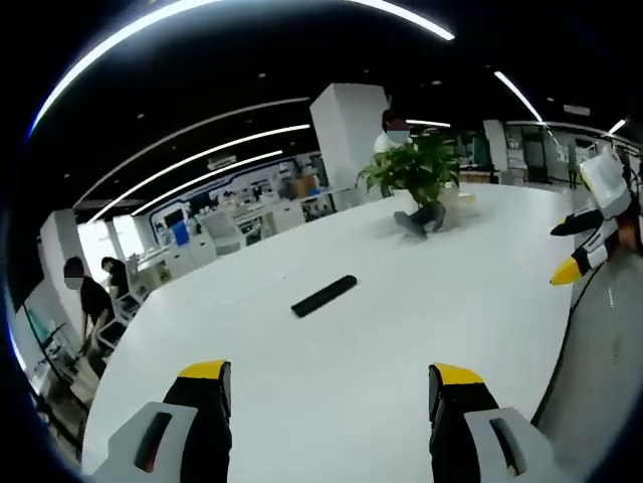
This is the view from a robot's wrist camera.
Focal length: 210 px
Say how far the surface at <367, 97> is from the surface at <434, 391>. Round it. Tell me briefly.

Estimated: 376 cm.

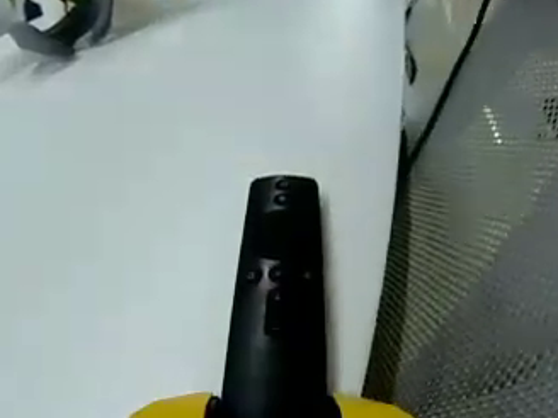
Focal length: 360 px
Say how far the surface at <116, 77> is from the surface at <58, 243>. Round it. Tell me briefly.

Estimated: 24 cm.

